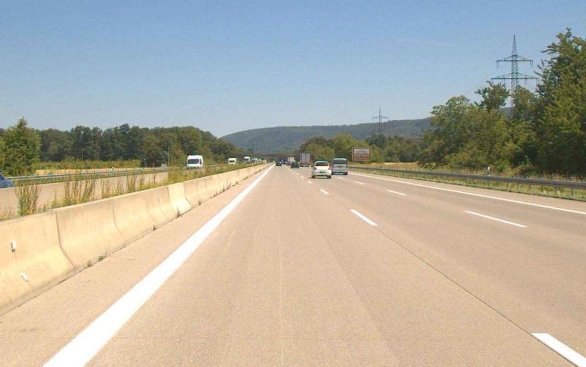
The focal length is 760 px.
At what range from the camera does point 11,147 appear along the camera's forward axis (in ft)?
258

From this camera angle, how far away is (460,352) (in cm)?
621

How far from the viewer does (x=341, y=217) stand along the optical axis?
68.2ft

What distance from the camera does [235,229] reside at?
16896 mm

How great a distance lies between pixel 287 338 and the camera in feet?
21.9

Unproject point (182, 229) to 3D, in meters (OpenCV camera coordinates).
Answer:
(-2.43, 0.97, 16.84)

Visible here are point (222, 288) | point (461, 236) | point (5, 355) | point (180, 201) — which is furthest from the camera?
point (180, 201)

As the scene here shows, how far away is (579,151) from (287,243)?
44.4 meters

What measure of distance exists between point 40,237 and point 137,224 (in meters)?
5.97

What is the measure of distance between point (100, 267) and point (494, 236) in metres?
8.58

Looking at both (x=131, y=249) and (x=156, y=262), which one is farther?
(x=131, y=249)

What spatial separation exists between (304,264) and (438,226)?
24.6 ft

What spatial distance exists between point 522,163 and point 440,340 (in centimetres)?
6534

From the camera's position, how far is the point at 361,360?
5.97 meters

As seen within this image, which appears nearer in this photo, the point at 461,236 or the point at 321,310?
the point at 321,310

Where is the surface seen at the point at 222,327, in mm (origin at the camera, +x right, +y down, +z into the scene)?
(-654, 1264, 7112)

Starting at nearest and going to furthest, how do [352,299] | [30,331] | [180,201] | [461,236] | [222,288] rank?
1. [30,331]
2. [352,299]
3. [222,288]
4. [461,236]
5. [180,201]

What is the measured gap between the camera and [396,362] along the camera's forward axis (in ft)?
19.2

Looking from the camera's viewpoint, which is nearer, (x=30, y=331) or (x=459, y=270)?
(x=30, y=331)

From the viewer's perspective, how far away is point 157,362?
5842 millimetres

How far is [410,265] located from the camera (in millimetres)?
11327

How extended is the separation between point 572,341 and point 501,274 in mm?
3925

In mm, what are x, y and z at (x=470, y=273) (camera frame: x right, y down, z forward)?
(2444, 1179, 10525)
